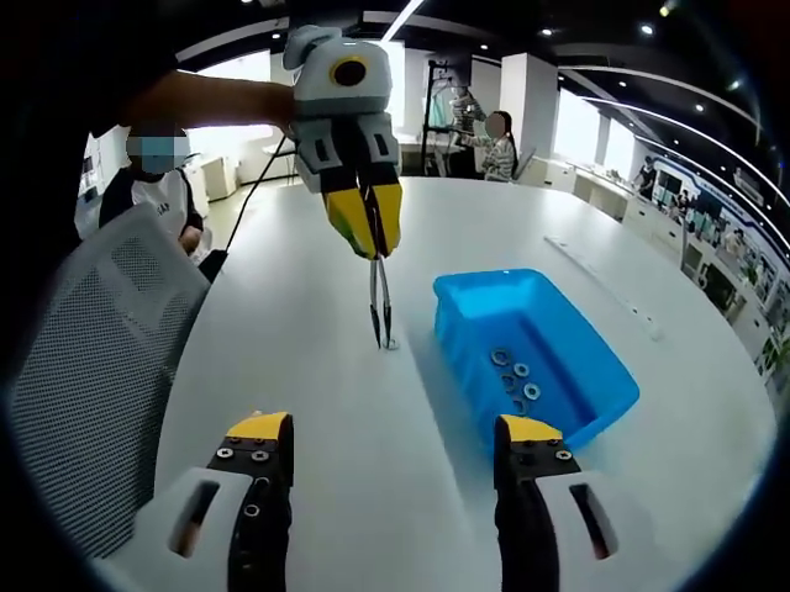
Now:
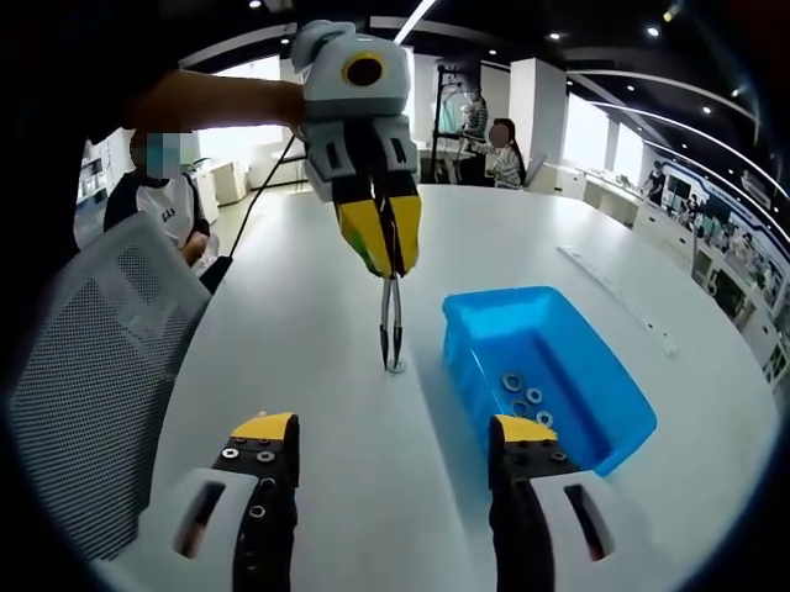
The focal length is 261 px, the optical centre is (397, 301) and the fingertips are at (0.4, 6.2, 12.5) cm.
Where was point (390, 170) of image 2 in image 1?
[373, 162]
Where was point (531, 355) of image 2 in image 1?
[518, 333]
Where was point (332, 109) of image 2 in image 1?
[320, 107]
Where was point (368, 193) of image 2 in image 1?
[354, 183]
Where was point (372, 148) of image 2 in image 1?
[357, 143]
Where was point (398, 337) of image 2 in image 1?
[388, 316]
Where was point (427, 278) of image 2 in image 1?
[418, 262]
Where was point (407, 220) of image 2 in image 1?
[390, 205]
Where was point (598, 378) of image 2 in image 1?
[581, 352]
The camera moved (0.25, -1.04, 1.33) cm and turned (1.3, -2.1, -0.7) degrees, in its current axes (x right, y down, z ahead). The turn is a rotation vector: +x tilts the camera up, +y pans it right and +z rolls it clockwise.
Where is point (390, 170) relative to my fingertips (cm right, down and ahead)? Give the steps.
Same point in image 1: (373, 162)
Lens distortion: small
Corrected for the turn = (373, 162) rotated by (-1.3, 2.1, 0.7) degrees = (384, 170)
Shift in x = 384 - 390 = -6 px, too small to triangulate
Estimated depth: about 15.4 cm
Right of the camera: about -0.4 cm
Down from the camera: about -8.5 cm
From the fingertips = (right, down, depth) - fingertips = (-0.4, -8.5, 15.4) - (0.4, 6.2, 12.5) = (-0.8, -14.7, 2.9) cm
Would closing now pinch that exact spot? no
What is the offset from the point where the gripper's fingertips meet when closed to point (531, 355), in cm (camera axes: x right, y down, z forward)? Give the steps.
Same point in image 1: (518, 333)
Lens distortion: too large to triangulate
Estimated depth: about 21.8 cm
Right of the camera: about 12.6 cm
Down from the camera: about 5.1 cm
From the fingertips = (right, down, depth) - fingertips = (12.6, 5.1, 21.8) - (0.4, 6.2, 12.5) = (12.2, -1.1, 9.3) cm
Would closing now pinch that exact spot? no
